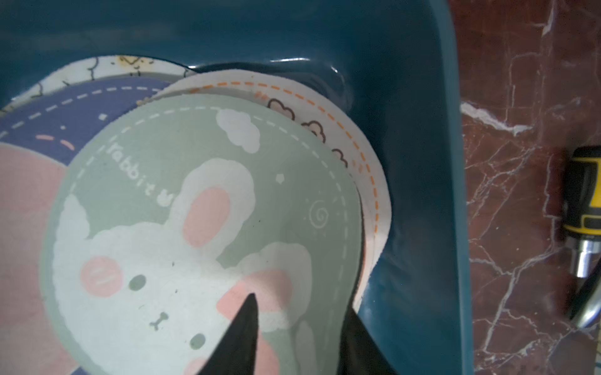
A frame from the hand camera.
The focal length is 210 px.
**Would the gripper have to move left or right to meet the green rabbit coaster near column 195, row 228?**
left

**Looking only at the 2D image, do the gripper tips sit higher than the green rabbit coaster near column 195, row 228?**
no

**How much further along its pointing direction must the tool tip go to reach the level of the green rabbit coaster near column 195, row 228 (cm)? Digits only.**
3.3

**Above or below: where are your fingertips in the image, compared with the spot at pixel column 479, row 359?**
above

